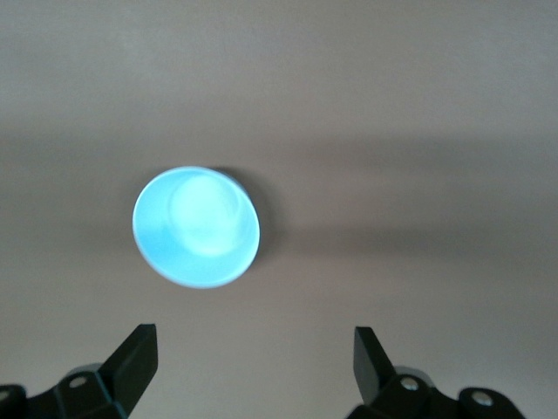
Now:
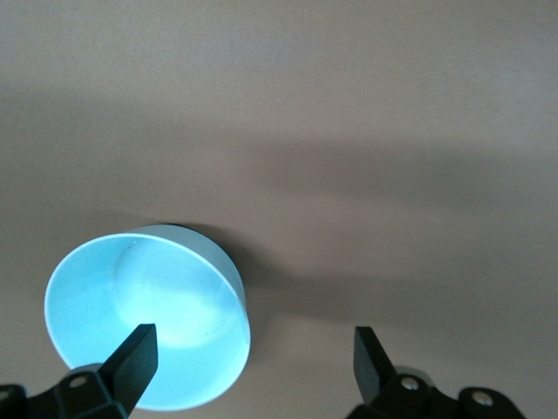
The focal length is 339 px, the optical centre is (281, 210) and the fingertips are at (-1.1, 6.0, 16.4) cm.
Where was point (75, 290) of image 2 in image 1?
[148, 212]
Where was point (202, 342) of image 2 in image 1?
[228, 250]
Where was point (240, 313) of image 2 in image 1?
[254, 225]
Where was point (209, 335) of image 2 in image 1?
[234, 244]
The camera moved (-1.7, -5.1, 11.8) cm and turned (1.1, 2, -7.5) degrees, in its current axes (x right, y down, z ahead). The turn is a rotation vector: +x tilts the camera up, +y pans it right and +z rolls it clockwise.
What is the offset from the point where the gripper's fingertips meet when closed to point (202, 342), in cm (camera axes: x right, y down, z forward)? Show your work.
In image 1: (228, 250)
Lens distortion: small
Corrected for the turn = (228, 250) rotated by (-1.1, -2, 7.5) degrees = (210, 249)
Shift in y = 249 - 342 = -93 px
Pixels from centre = 249 - 210 = 39 px
Depth = (focal length × move down - pixels from centre × move ahead) / shift = (339 × (-5.1) - 39 × 11.8) / (-93) = (-1728.9 - 460.2) / (-93) = -2189.1 / (-93) = 23.5 cm
Right of the camera = (x - centre x) × depth / focal length = (202 - 281) × 23.5 / 339 = -5.5 cm
Down from the camera = (y - centre y) × depth / focal length = (342 - 210) × 23.5 / 339 = 9.2 cm
Offset = (right, down, depth) - fingertips = (-5.5, 9.2, 23.5) - (-1.1, 6.0, 16.4) = (-4.4, 3.2, 7.1) cm
Between the fingers? no
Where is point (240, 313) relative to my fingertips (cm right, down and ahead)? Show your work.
In image 1: (254, 225)
Lens distortion: small
Corrected for the turn = (254, 225) rotated by (-1.1, -2, 7.5) degrees = (240, 227)
Shift in y = 227 - 313 = -86 px
Pixels from centre = 227 - 210 = 17 px
Depth = (focal length × move down - pixels from centre × move ahead) / shift = (339 × (-5.1) - 17 × 11.8) / (-86) = (-1728.9 - 200.6) / (-86) = -1929.5 / (-86) = 22.4 cm
Right of the camera = (x - centre x) × depth / focal length = (240 - 281) × 22.4 / 339 = -2.7 cm
Down from the camera = (y - centre y) × depth / focal length = (313 - 210) × 22.4 / 339 = 6.8 cm
Offset = (right, down, depth) - fingertips = (-2.7, 6.8, 22.4) - (-1.1, 6.0, 16.4) = (-1.6, 0.8, 6.0) cm
Between the fingers? no
